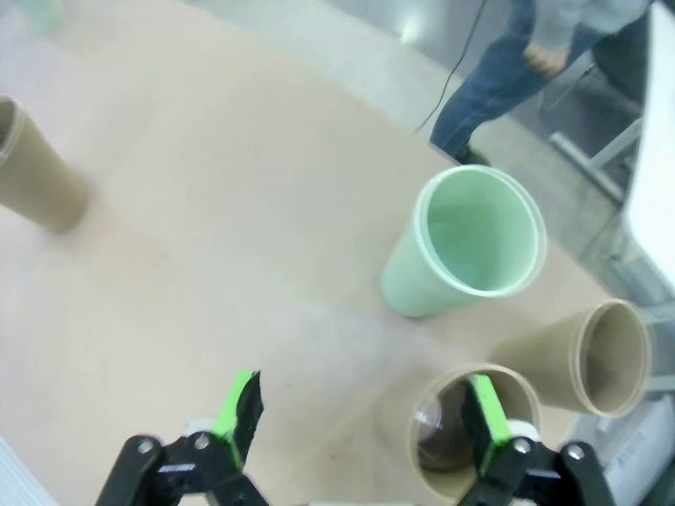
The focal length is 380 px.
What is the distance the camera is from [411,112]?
4.979 feet

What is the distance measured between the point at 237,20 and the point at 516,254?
75.56 inches

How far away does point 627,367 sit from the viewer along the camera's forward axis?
0.777 feet

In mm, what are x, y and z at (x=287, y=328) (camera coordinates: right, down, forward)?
(-48, 61, 356)

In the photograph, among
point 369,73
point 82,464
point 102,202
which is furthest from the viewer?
point 369,73

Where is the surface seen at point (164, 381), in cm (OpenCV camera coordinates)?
(-16.8, 11.3, 33.0)

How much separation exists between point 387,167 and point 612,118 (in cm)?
217.7

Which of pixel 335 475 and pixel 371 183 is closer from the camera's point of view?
pixel 335 475

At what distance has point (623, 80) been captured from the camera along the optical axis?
3.881 ft

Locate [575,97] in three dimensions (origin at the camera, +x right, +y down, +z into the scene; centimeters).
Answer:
(134.8, -94.9, 169.9)

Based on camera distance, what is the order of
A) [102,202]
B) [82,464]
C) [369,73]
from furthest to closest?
[369,73], [102,202], [82,464]

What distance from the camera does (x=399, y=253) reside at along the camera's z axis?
0.284 metres

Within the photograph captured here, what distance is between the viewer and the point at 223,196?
382 mm

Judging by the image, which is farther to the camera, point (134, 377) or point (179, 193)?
point (179, 193)

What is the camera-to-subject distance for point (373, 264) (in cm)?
38.0

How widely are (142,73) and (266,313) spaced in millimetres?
361

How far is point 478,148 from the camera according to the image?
1508mm

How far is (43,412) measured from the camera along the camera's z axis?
302 mm

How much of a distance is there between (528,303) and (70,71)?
2.269ft

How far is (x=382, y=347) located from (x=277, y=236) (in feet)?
0.494

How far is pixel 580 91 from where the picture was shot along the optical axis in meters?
1.708

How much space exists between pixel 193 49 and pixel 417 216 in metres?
0.411
